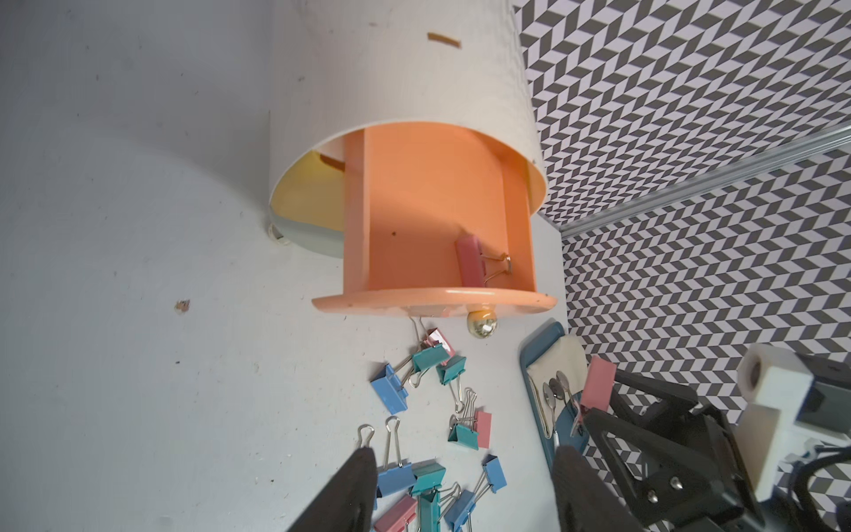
**Question:** Scanning the photo from top to bottom, do you reach the blue clip seen at <388, 386> before the teal clip seen at <430, 473>?
(1) yes
(2) no
**Answer:** (1)

**Question:** Splitting the photo into two halves along a vertical line through the gripper, is the pink clip seen at <483, 418> found in the right or left part?
(1) right
(2) left
**Answer:** (1)

**Question:** With a gradient filter shading the lower part of the frame, which of the blue clip seen at <388, 386> or the teal clip seen at <430, 473> receives heavier shading?
(1) the blue clip
(2) the teal clip
**Answer:** (2)

**Question:** Nudging the blue clip seen at <388, 386> sideways with fingers on its right side in the camera's view: toward the gripper or away from the gripper?
(1) away from the gripper
(2) toward the gripper
**Answer:** (1)

